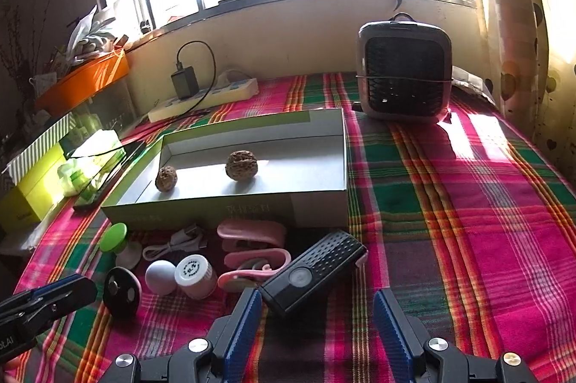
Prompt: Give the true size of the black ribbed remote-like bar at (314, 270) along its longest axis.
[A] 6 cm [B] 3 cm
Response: A

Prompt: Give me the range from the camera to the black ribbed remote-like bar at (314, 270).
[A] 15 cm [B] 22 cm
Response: A

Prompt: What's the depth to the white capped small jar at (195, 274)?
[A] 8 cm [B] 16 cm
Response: B

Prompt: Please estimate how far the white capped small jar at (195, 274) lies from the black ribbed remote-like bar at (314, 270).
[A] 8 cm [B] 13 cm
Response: A

